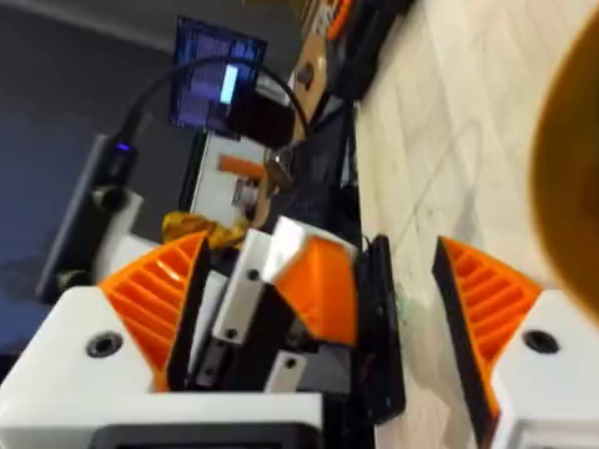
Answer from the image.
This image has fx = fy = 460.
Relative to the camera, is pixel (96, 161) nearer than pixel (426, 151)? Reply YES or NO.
YES
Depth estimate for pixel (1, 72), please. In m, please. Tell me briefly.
Estimated at 2.926 m.
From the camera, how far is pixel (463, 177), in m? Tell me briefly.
About 0.437 m.
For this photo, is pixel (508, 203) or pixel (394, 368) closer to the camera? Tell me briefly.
That would be pixel (508, 203).
